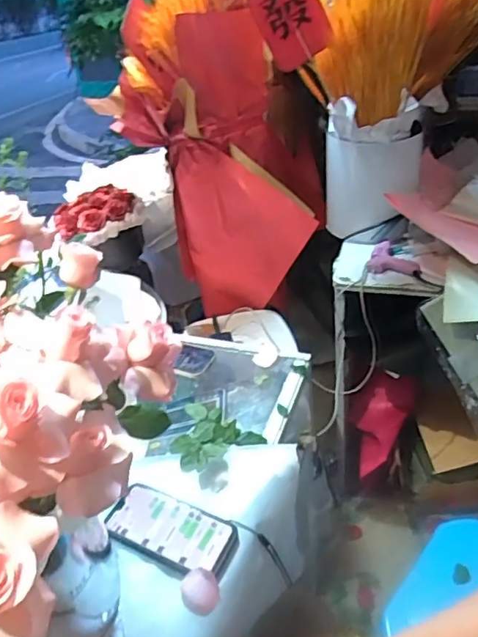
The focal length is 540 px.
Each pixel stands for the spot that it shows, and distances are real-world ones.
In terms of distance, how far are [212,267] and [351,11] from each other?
708 millimetres

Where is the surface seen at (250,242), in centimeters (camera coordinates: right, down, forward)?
(2.9, -19.7, 137.6)

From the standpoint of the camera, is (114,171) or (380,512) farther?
(114,171)

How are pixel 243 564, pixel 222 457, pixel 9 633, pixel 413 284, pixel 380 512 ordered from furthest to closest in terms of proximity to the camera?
pixel 380 512
pixel 413 284
pixel 222 457
pixel 243 564
pixel 9 633

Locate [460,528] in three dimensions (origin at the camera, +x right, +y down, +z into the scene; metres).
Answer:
(0.396, 0.373, 0.986)

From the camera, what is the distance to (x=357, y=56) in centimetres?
110.1

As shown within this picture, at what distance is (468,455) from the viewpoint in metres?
1.483

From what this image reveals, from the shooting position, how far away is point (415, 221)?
127.0cm

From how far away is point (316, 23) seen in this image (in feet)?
3.684

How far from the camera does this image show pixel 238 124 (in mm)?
1324

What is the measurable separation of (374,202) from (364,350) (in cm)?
37.8

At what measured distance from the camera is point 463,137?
173.8 centimetres

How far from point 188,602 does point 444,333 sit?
824 millimetres

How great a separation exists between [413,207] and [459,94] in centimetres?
78.0

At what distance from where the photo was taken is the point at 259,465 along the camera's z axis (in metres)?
0.757

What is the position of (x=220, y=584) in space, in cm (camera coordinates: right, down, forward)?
(-2.0, 29.4, 62.1)

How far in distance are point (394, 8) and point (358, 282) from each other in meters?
0.569

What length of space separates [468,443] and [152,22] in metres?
1.311

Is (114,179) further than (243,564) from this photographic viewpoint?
Yes

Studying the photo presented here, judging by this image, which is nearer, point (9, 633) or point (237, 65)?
point (9, 633)

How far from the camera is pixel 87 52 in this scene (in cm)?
252.1

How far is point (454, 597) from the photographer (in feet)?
3.129

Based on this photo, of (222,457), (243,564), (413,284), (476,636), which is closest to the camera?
(476,636)
